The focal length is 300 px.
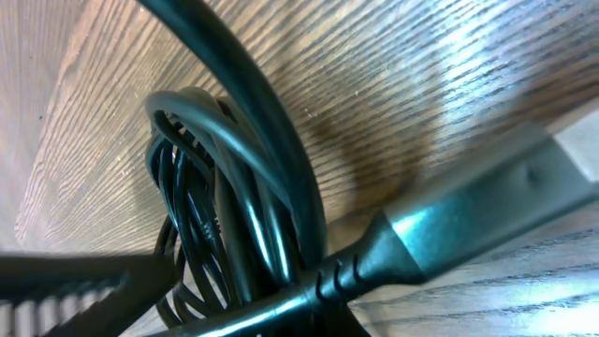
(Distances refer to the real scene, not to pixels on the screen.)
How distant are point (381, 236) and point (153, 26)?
148mm

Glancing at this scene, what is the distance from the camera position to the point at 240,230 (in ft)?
0.268

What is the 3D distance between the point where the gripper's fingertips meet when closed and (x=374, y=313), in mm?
47

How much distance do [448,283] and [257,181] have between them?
0.072m

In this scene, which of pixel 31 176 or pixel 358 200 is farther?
pixel 31 176

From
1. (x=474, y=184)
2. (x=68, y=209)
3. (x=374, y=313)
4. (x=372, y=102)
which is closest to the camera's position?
(x=474, y=184)

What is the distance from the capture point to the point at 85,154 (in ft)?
0.836

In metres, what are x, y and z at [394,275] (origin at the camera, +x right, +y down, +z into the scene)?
(0.019, 0.022, 0.060)

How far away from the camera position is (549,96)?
0.070 metres

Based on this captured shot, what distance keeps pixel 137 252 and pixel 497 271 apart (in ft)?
0.842

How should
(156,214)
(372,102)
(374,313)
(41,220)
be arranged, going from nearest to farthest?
(372,102) < (374,313) < (156,214) < (41,220)

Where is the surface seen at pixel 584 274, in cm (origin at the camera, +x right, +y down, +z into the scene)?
(7.3, 2.7, 7.6)

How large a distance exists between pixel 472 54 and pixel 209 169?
3.72 inches

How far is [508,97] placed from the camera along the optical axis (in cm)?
7.4

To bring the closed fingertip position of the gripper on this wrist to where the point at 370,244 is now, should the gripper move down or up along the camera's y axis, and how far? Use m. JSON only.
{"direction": "up", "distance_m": 0.019}

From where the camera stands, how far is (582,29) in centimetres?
6.3

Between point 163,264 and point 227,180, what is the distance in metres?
0.047

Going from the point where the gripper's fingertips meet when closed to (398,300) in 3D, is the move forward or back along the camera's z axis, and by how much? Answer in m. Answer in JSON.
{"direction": "forward", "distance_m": 0.017}

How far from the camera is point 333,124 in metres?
0.105

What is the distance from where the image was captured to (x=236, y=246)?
0.080 metres

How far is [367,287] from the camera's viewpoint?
6.5 cm

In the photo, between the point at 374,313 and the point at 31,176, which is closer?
the point at 374,313

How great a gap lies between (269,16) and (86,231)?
330mm

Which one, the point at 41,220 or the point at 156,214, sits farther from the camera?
the point at 41,220

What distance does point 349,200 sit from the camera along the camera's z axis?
0.111 meters

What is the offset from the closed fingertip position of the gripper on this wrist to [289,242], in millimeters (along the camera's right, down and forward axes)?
(-2, -16, -18)

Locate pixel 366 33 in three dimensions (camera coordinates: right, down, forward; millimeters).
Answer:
(21, -40, 89)
